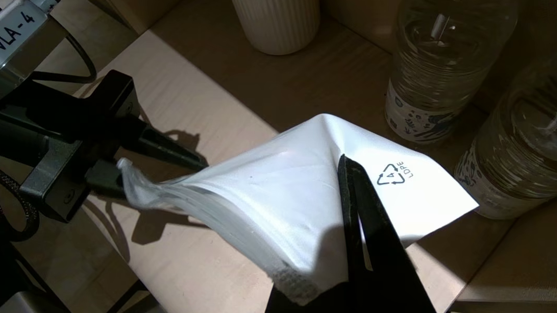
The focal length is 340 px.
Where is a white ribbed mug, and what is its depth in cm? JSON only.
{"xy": [277, 12], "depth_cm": 33.1}
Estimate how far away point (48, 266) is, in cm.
122.6
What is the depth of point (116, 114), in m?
0.26
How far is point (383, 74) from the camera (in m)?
0.37
